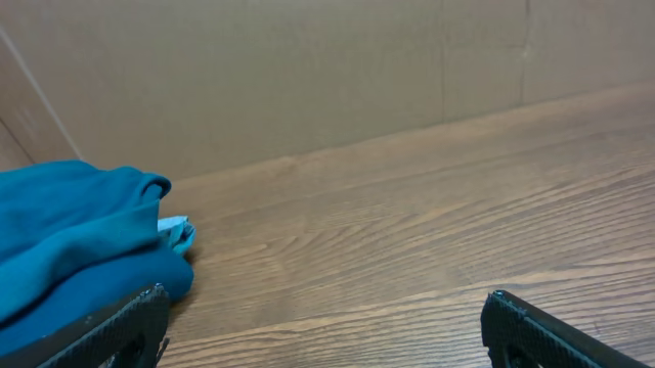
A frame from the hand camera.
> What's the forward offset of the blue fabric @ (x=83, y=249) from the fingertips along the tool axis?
~14.0 centimeters
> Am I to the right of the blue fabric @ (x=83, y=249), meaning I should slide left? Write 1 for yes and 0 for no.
1
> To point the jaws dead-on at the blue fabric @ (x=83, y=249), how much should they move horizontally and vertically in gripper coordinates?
left 19.4 centimeters, then down 8.9 centimeters
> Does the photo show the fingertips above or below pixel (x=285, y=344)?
above
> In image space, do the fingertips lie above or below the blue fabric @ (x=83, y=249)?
below
